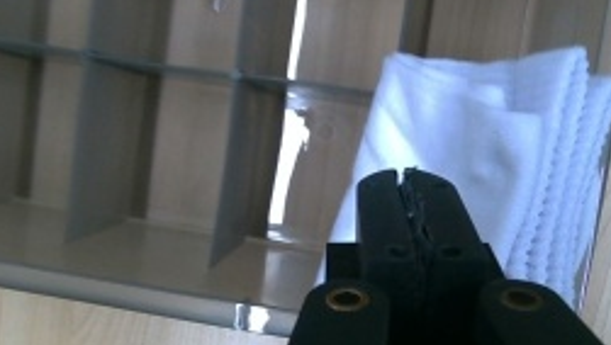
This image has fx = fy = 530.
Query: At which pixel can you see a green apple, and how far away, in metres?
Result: I don't see a green apple.
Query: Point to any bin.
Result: (132, 246)
